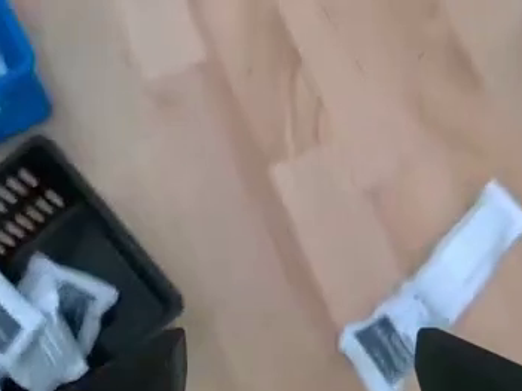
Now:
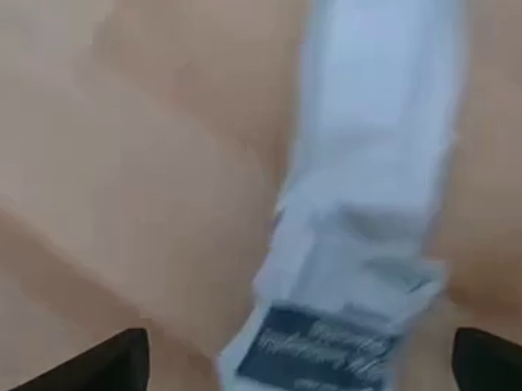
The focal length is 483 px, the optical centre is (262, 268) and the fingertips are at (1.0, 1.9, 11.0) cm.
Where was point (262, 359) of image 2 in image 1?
[364, 333]
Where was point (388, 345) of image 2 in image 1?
[409, 357]
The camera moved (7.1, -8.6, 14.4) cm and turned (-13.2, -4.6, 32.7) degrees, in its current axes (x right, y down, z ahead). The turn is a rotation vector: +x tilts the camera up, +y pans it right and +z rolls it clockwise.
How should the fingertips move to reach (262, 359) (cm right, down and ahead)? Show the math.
Match in image 1: (364, 333)
Lens distortion: small
With the camera's turn undone = (364, 333) rotated by (13.2, 4.6, -32.7) degrees = (393, 149)
Disparity in y = 149 - 359 = -210 px
Pixels from centre = 149 - 268 = -119 px
Depth = (focal length * move down - pixels from centre * move ahead) / disparity = (483 * (-8.6) - (-119) * 14.4) / (-210) = (-4153.8 - (-1713.6)) / (-210) = -2440.2 / (-210) = 11.6 cm
Right of the camera = (x - centre x) * depth / focal length = (262 - 262) * 11.6 / 483 = 0.0 cm
Down from the camera = (y - centre y) * depth / focal length = (359 - 268) * 11.6 / 483 = 2.2 cm
From the fingertips = (right, down, depth) - fingertips = (0.0, 2.2, 11.6) - (1.0, 1.9, 11.0) = (-1.0, 0.3, 0.6) cm
Between the fingers? maybe
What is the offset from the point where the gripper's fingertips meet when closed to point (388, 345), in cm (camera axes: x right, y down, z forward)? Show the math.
Match in image 1: (409, 357)
Lens distortion: small
With the camera's turn undone = (409, 357) rotated by (13.2, 4.6, -32.7) degrees = (446, 144)
Disparity in y = 144 - 345 = -201 px
Pixels from centre = 144 - 268 = -124 px
Depth = (focal length * move down - pixels from centre * move ahead) / disparity = (483 * (-8.6) - (-124) * 14.4) / (-201) = (-4153.8 - (-1785.6)) / (-201) = -2368.2 / (-201) = 11.8 cm
Right of the camera = (x - centre x) * depth / focal length = (388 - 262) * 11.8 / 483 = 3.1 cm
Down from the camera = (y - centre y) * depth / focal length = (345 - 268) * 11.8 / 483 = 1.9 cm
From the fingertips = (right, down, depth) - fingertips = (3.1, 1.9, 11.8) - (1.0, 1.9, 11.0) = (2.1, 0.0, 0.8) cm
Between the fingers? maybe
